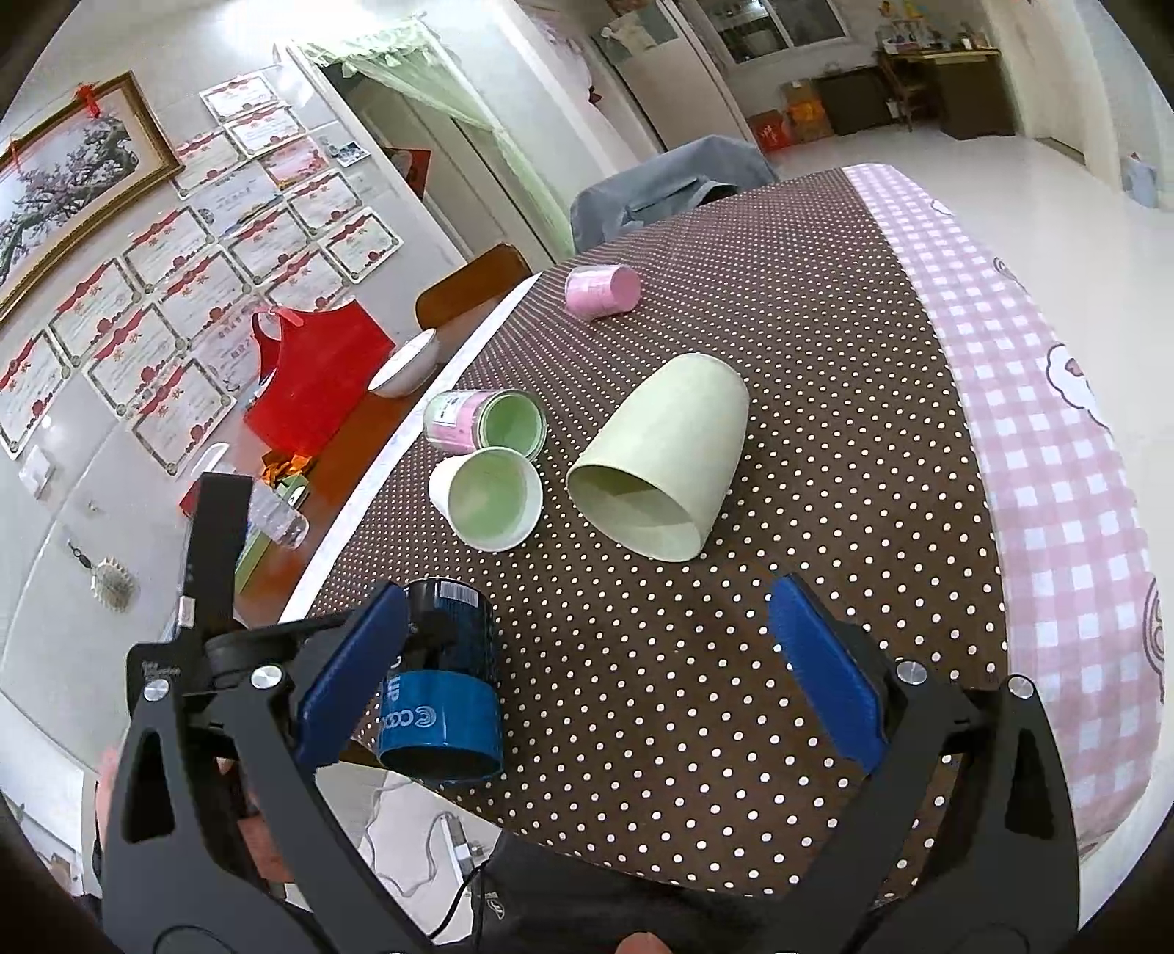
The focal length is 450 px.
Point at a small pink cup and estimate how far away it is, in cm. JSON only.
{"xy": [596, 289], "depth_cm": 48.3}
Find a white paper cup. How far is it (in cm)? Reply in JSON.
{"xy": [486, 492], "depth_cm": 31.5}
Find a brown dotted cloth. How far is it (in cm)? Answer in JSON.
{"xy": [666, 750], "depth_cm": 16.8}
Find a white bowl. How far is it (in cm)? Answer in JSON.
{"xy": [409, 365], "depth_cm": 74.3}
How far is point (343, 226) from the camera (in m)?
1.22
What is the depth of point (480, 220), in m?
2.29
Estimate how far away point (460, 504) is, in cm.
29.9
